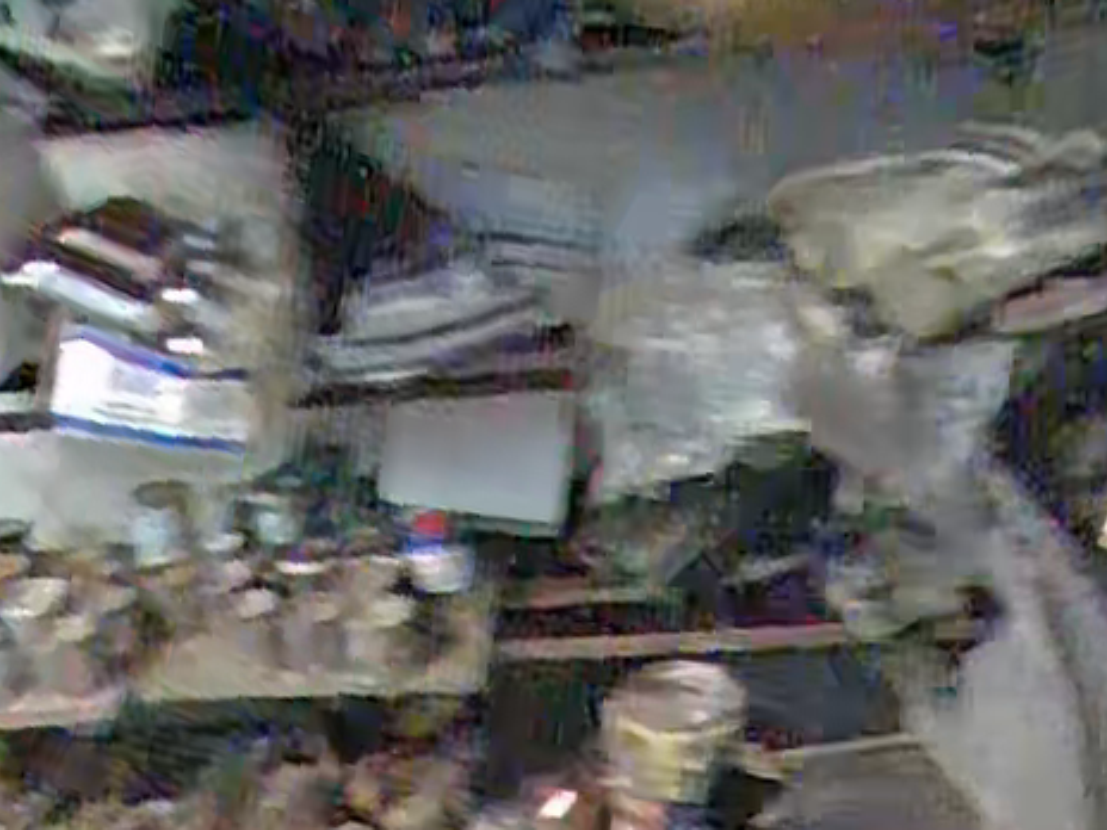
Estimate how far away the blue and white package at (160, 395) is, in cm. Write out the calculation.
Edges: (49, 371), (255, 427)
Real size ≈ 21.5 cm
Apparent size = √((255 - 49)² + (427 - 371)²) = 213 px
Focal length ≈ 1510 px
Depth = focal length · real size / apparent size = 1510 · 21.5 / 213 = 152.4 cm
